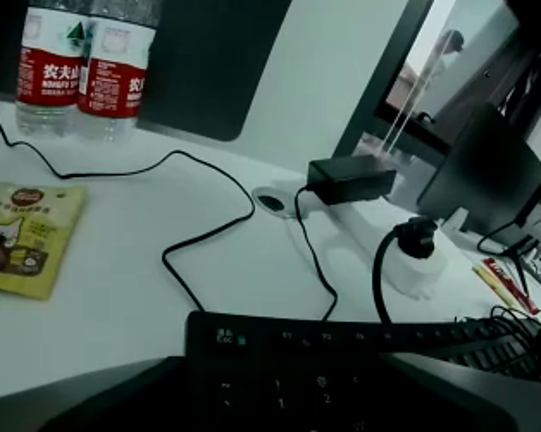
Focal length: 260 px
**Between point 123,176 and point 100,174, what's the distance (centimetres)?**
About 1.9 centimeters.

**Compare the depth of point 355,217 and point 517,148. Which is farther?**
Point 517,148.

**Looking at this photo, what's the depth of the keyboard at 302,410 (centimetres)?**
About 9.0 centimeters.

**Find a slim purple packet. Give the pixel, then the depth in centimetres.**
Not in view.

